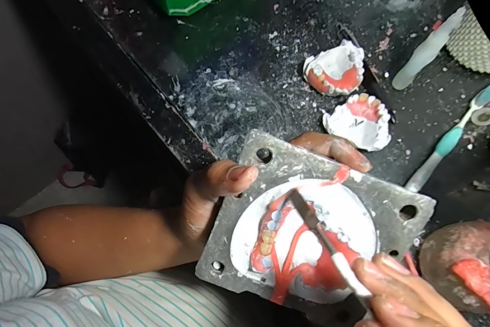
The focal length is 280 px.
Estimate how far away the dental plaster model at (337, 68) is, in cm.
31.3
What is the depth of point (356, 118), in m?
0.280
